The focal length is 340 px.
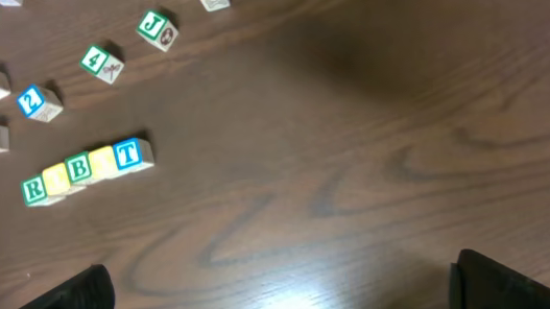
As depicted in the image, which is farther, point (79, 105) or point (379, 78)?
point (79, 105)

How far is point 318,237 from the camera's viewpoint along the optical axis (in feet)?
1.192

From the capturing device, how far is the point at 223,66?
15.82 inches

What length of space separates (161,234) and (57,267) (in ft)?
0.453

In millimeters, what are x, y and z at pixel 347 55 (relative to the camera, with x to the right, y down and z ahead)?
(81, -110, 383)

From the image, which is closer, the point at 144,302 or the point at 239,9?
the point at 144,302

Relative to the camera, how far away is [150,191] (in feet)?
1.298

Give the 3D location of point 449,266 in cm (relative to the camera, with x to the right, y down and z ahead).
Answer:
(17.9, 11.5, 34.1)

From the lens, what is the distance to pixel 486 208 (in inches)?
13.52

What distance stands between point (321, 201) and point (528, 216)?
0.681 ft

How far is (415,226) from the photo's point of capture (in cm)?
35.1

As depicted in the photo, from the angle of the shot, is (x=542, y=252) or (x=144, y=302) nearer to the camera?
(x=542, y=252)

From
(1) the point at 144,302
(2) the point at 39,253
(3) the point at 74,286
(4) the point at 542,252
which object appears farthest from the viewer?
(2) the point at 39,253

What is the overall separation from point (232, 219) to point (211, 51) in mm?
199

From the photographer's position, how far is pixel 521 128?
348mm

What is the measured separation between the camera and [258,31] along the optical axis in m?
0.401

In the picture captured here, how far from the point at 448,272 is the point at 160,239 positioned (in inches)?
12.36

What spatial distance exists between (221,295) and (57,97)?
0.319 metres

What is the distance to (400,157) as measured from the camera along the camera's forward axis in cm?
36.2

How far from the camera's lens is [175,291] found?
37.7 centimetres

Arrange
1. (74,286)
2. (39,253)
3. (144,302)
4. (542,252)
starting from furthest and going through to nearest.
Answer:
(39,253)
(144,302)
(542,252)
(74,286)

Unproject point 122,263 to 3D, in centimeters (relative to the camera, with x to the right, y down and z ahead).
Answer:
(-17.8, 12.8, 39.0)

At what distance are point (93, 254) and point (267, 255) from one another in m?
0.210
